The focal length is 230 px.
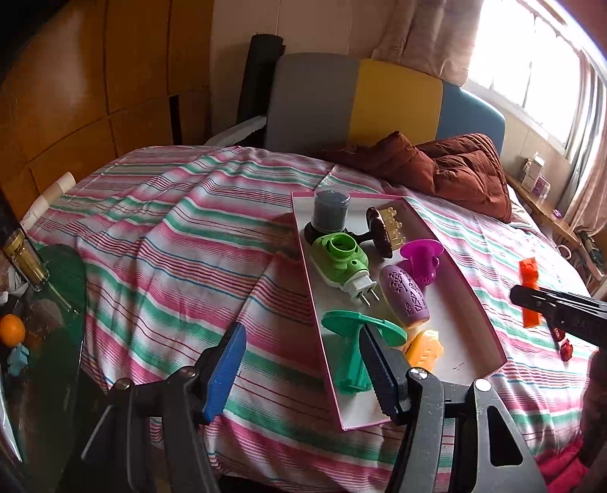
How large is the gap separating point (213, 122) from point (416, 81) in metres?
1.190

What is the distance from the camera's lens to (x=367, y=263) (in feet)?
0.763

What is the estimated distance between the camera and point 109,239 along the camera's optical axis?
27.7 cm

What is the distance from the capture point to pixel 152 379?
157 millimetres

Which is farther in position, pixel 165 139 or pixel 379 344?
pixel 165 139

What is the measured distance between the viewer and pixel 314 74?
2.481 ft

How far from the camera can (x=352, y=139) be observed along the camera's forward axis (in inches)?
34.82

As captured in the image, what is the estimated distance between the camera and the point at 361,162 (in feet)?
1.489

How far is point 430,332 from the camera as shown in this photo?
18.1cm

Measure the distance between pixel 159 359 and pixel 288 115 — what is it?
103.9cm

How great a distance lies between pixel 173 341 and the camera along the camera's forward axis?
184 millimetres

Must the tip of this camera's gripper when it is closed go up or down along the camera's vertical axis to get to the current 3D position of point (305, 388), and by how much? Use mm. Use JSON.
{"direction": "down", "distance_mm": 65}

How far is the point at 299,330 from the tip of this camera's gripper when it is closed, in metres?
0.082

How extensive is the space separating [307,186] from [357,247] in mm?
207

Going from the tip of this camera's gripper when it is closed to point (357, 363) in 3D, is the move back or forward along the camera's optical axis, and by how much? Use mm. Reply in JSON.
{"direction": "forward", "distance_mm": 26}

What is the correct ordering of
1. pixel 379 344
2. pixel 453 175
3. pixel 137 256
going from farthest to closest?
pixel 453 175 → pixel 137 256 → pixel 379 344

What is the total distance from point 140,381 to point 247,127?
0.908 meters

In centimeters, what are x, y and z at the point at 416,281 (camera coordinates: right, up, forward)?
(13.2, -1.8, 24.3)

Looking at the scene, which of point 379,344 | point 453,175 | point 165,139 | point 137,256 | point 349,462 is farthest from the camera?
point 165,139

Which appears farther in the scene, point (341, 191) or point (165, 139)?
point (165, 139)

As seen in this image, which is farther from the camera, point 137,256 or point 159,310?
point 137,256

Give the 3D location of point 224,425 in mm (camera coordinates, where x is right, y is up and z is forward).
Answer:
(-59, -123, 140)

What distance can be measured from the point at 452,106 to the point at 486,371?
1045 millimetres

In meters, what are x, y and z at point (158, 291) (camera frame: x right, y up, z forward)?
(-0.157, -0.029, 0.219)

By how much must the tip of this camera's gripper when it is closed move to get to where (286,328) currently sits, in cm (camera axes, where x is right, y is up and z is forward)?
(-1.4, -2.4, 7.8)

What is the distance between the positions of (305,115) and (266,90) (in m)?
0.251

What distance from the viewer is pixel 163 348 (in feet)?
0.582
